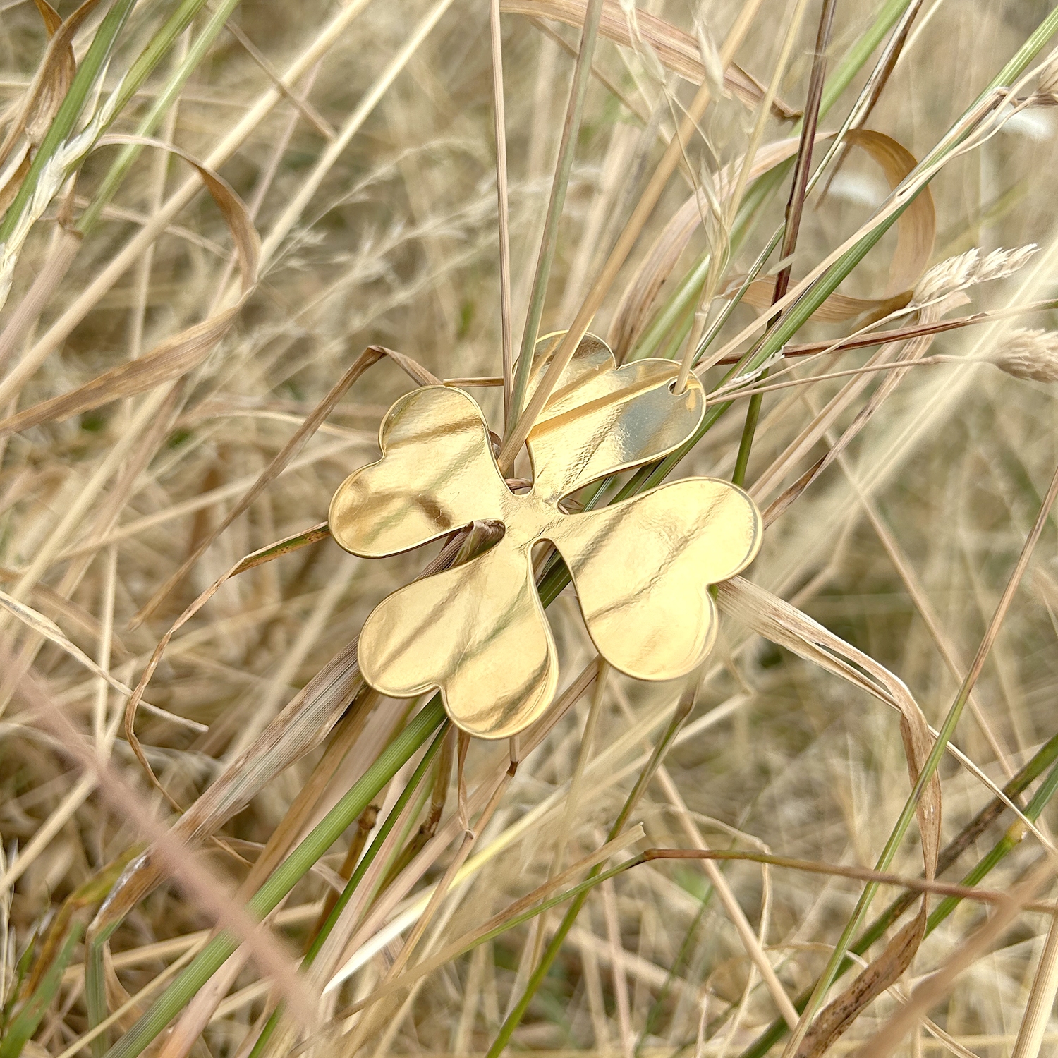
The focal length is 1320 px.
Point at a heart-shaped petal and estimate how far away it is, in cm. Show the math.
Location: (659, 570)
Edge pixels: (600, 653), (723, 482)
Apparent size = √((723 - 600)² + (653 - 482)²) = 211 px
Actual size ≈ 3.2 cm
Depth = focal length · actual size / apparent size = 1320 · 3.2 / 211 = 20.0 cm
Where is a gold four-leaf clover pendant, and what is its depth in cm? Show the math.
Location: (597, 548)
Edge pixels: (362, 630), (727, 482)
Apparent size = √((727 - 362)² + (630 - 482)²) = 394 px
Actual size ≈ 6.0 cm
Depth = focal length · actual size / apparent size = 1320 · 6.0 / 394 = 20.1 cm
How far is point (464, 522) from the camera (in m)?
0.205
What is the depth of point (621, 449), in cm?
20.7
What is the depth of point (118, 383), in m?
0.222
